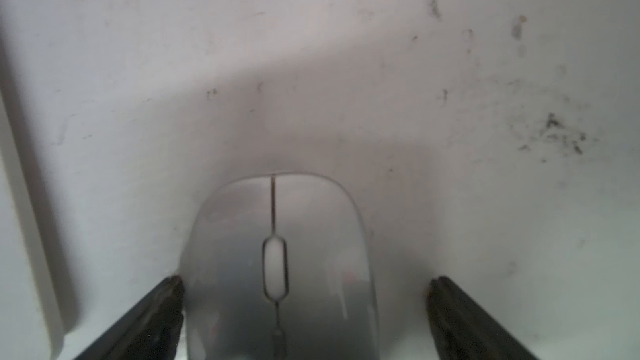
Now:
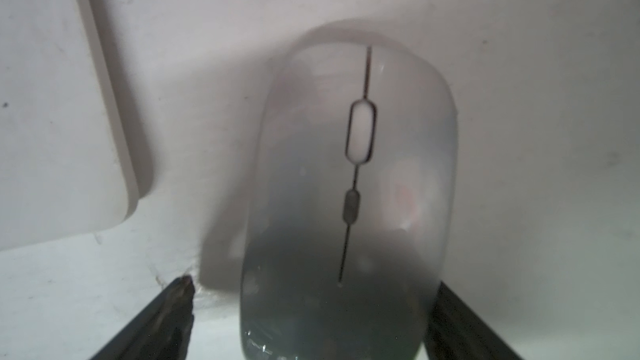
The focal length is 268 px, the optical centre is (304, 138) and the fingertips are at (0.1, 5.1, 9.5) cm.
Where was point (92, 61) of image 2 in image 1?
[15, 213]
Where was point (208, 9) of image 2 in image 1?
[136, 148]
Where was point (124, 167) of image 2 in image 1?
[47, 313]
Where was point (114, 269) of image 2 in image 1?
out of view
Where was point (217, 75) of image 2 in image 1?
[145, 209]
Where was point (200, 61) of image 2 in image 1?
[129, 196]
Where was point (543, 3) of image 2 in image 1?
[436, 135]
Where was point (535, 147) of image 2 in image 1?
[443, 260]
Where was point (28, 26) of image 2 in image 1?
out of view
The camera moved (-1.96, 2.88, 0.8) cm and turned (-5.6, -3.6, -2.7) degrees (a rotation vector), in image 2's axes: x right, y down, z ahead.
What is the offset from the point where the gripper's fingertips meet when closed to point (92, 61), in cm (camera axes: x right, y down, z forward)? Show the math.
Match in image 1: (15, 213)
Lens distortion: small, but non-square pixels can throw off triangulation
Depth ~ 8.5 cm
Right of the camera = (x - centre x) * depth / focal length = (92 - 304) * 8.5 / 268 = -6.7 cm
Down from the camera = (y - centre y) * depth / focal length = (61 - 138) * 8.5 / 268 = -2.4 cm
Offset = (right, down, depth) - fingertips = (-6.7, -2.4, 8.5) - (0.1, 5.1, 9.5) = (-6.8, -7.5, -1.0) cm
Between the fingers? no
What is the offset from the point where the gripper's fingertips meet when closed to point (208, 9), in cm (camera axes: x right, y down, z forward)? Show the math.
Match in image 1: (136, 148)
Lens distortion: small, but non-square pixels can throw off triangulation
Depth ~ 8.2 cm
Right of the camera ~ -2.9 cm
Down from the camera ~ -3.7 cm
Offset = (right, down, depth) - fingertips = (-2.9, -3.7, 8.2) - (0.1, 5.1, 9.5) = (-3.0, -8.8, -1.3) cm
Between the fingers? no
